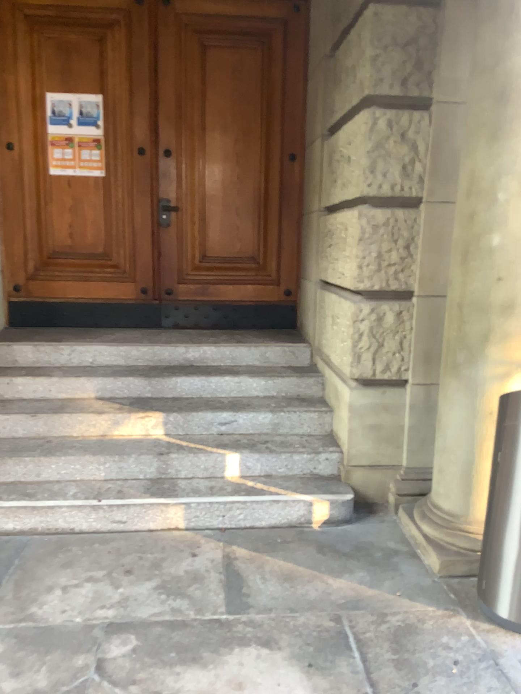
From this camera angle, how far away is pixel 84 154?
451 cm

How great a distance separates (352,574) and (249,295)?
8.83ft

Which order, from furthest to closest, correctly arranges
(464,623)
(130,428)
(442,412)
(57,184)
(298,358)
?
(57,184), (298,358), (130,428), (442,412), (464,623)

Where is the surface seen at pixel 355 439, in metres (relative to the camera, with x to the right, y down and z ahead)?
(0.57, 0.59, 3.38)

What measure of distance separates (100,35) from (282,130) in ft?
5.13

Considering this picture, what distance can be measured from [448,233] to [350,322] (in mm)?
726

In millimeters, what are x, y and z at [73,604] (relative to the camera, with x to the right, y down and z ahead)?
(-784, 1118, 2389)

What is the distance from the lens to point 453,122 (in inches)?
116

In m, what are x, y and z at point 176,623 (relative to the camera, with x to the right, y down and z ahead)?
(-0.33, 1.14, 2.28)

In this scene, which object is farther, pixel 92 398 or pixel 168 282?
pixel 168 282

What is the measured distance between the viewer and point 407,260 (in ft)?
10.4

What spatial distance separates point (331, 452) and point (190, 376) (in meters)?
1.14

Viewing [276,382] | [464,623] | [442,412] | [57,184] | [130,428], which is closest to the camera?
[464,623]

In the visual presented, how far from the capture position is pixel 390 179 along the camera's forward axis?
3.12m

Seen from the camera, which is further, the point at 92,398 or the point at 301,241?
the point at 301,241

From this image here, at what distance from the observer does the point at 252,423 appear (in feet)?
12.1

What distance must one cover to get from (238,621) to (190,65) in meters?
3.96

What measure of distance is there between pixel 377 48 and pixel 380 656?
294 cm

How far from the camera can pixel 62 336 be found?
440cm

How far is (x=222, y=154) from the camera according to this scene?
460cm

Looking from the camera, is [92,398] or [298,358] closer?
[92,398]

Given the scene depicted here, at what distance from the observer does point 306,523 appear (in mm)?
3098

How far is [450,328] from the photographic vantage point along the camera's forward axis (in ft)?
9.26
